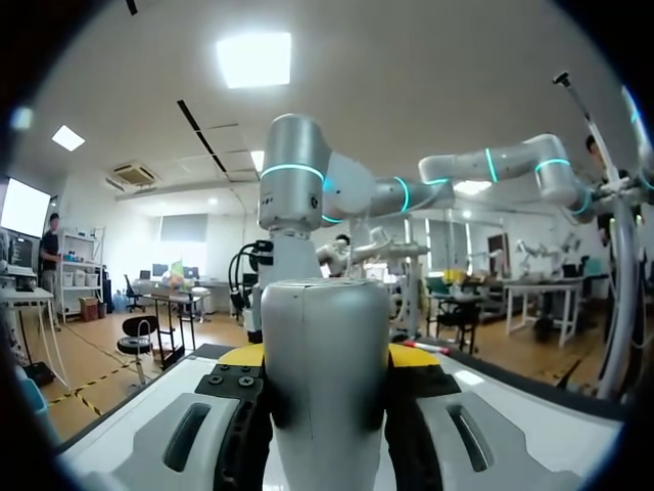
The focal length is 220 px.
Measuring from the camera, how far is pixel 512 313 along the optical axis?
10.069 feet

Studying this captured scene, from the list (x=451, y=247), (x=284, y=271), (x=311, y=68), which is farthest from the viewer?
(x=451, y=247)

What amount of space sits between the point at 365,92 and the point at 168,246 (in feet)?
16.460

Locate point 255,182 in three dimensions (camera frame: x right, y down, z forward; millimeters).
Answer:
(-1357, -1257, 3561)

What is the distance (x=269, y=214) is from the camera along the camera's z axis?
27.7 cm

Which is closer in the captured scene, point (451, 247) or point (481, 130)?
point (481, 130)

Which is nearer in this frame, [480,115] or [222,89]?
[222,89]

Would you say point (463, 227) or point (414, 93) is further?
point (463, 227)

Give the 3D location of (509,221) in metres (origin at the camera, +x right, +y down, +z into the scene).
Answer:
(4.353, -0.775, 3.963)

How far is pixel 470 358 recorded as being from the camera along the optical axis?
15.10 inches

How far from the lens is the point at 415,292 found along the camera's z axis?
6.725 ft

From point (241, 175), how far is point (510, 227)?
5955mm

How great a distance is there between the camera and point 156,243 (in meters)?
3.990

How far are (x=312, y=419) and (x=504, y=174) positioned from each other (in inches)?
26.14

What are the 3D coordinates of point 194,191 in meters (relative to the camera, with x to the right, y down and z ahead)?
(-2.640, -1.177, 3.444)

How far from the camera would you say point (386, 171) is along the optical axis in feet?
11.001

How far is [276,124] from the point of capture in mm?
297

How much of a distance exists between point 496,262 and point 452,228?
1.492 meters

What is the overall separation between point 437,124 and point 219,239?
180.91 inches

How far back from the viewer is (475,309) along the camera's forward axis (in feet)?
6.464

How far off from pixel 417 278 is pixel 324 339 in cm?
218.3

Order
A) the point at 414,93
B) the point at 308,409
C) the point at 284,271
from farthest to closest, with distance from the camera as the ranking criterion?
the point at 414,93 → the point at 284,271 → the point at 308,409

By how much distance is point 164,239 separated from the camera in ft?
13.248
